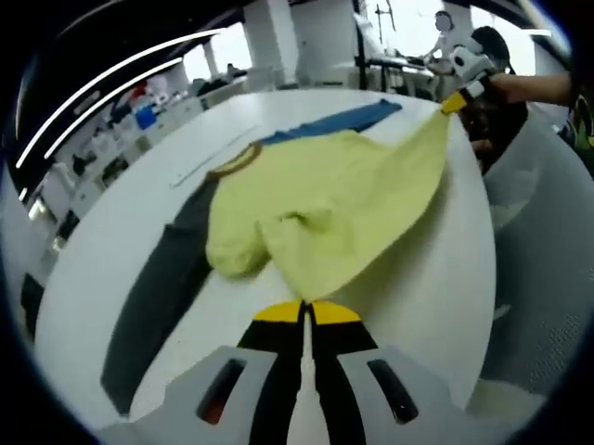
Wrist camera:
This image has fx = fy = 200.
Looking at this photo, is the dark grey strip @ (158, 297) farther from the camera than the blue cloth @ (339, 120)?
Nope.
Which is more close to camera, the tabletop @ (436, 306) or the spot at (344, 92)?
The tabletop @ (436, 306).
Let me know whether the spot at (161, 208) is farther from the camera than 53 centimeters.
Nope.
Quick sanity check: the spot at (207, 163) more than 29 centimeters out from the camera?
Yep.
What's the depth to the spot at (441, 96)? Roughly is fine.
144 centimeters.
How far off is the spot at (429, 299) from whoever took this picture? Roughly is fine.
15 centimeters.
